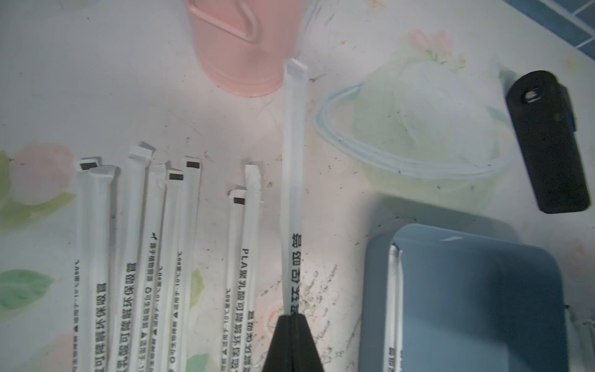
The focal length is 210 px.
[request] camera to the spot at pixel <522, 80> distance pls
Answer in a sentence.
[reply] From where the picture was taken, the spot at pixel <522, 80> is about 10.3 inches away.
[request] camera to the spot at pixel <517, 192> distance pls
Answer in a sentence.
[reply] From where the picture was taken, the spot at pixel <517, 192> is about 10.2 inches away.
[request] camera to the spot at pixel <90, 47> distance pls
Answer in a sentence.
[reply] From where the picture was taken, the spot at pixel <90, 47> is about 6.9 inches away.
